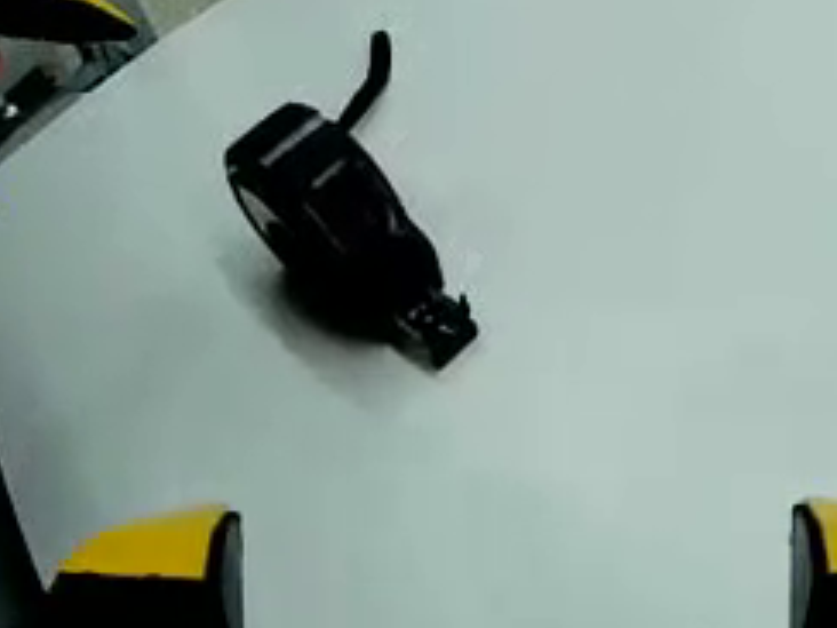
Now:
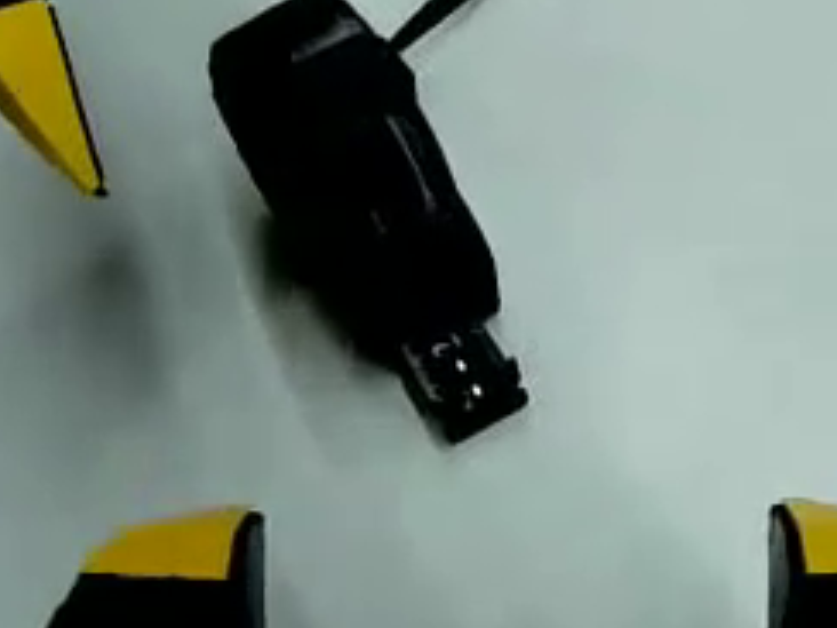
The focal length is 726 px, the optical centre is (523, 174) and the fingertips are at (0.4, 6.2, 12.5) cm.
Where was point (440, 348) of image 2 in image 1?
[414, 312]
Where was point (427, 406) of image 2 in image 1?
[415, 346]
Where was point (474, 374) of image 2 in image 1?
[441, 319]
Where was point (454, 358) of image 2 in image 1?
[424, 315]
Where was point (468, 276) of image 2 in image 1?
[423, 271]
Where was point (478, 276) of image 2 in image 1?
[430, 271]
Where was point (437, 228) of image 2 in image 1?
[396, 239]
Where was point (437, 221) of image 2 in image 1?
[397, 235]
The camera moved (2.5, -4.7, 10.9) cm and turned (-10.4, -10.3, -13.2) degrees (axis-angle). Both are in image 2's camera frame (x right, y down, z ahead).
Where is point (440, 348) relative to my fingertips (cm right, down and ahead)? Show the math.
Match in image 1: (414, 312)
Lens distortion: small
With the camera's turn undone = (414, 312) rotated by (10.4, 10.3, 13.2) degrees = (532, 166)
Parallax in y = 166 - 348 = -182 px
Pixels from centre = 166 - 174 = -8 px
Depth = (focal length * move down - pixels from centre * move ahead) / parallax = (726 * (-4.7) - (-8) * 10.9) / (-182) = (-3412.2 - (-87.2)) / (-182) = -3325 / (-182) = 18.3 cm
Right of the camera = (x - centre x) * depth / focal length = (440 - 523) * 18.3 / 726 = -2.1 cm
Down from the camera = (y - centre y) * depth / focal length = (348 - 174) * 18.3 / 726 = 4.4 cm
Offset = (right, down, depth) - fingertips = (-2.1, 4.4, 18.3) - (0.4, 6.2, 12.5) = (-2.5, -1.8, 5.8) cm
Would the fingertips close on that exact spot? no
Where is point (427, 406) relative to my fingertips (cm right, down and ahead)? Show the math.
Match in image 1: (415, 346)
Lens distortion: small
With the camera's turn undone = (415, 346) rotated by (10.4, 10.3, 13.2) degrees = (526, 197)
Parallax in y = 197 - 406 = -209 px
Pixels from centre = 197 - 174 = 23 px
Depth = (focal length * move down - pixels from centre * move ahead) / parallax = (726 * (-4.7) - 23 * 10.9) / (-209) = (-3412.2 - 250.7) / (-209) = -3662.9 / (-209) = 17.5 cm
Right of the camera ~ -2.4 cm
Down from the camera ~ 5.9 cm
Offset = (right, down, depth) - fingertips = (-2.4, 5.9, 17.5) - (0.4, 6.2, 12.5) = (-2.8, -0.3, 5.0) cm
Would the fingertips close on that exact spot? no
